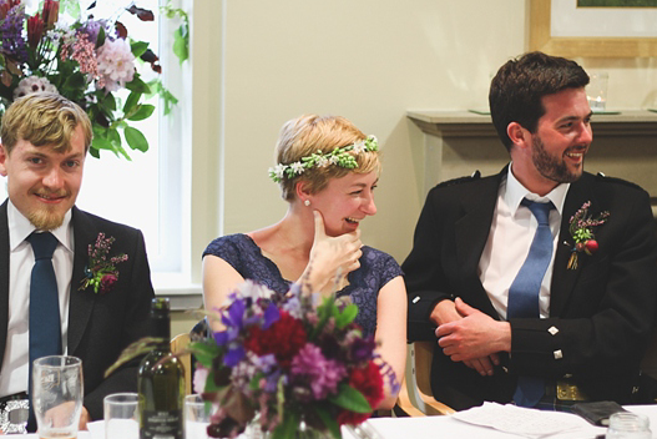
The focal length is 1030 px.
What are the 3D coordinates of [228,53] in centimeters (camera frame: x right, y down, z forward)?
(-38, -63, 391)

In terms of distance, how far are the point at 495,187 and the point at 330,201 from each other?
0.74 metres

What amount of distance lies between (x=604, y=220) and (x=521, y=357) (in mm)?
531

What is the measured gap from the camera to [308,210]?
10.0 ft

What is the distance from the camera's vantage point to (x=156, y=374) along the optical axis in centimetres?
179

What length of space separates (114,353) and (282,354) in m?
1.53

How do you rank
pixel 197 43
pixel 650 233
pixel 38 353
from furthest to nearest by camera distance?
pixel 197 43
pixel 650 233
pixel 38 353

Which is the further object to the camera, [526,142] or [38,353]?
[526,142]

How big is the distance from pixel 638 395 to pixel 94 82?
6.79 ft

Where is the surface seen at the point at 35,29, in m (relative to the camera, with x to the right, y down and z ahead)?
(-0.89, -0.58, 3.14)

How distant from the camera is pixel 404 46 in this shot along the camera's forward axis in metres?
4.05

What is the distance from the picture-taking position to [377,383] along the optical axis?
1562 millimetres

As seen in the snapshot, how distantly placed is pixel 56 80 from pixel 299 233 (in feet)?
3.03

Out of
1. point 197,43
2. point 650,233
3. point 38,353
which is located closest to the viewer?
point 38,353

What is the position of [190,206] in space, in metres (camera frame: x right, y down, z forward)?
(-0.55, -0.05, 4.05)

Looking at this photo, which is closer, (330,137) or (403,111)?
(330,137)

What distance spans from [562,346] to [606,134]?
1164 mm

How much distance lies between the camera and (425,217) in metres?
3.51

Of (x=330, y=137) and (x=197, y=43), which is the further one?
(x=197, y=43)

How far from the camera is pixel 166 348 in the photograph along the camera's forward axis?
5.87 ft

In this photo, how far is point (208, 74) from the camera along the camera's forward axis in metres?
3.98

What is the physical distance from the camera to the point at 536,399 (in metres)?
3.24

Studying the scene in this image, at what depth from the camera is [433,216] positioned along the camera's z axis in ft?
11.5
